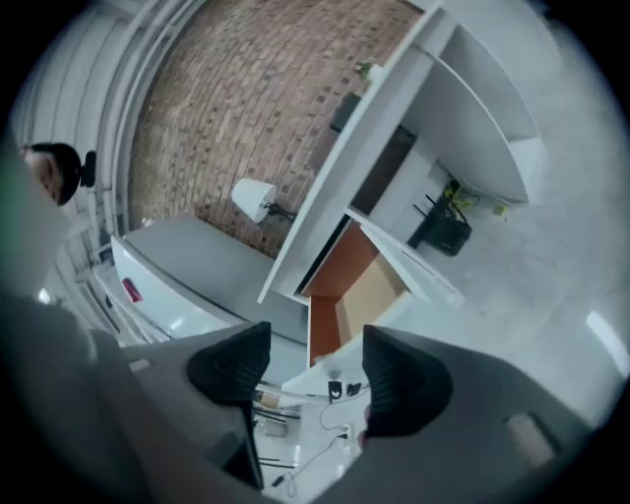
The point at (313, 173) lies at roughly 79 cm from the camera.
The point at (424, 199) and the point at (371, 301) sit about 71 cm from each other.
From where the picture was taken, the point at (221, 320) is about 47 cm away.
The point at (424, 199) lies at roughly 71 cm from the camera.
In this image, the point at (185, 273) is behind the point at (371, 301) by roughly 14 cm.
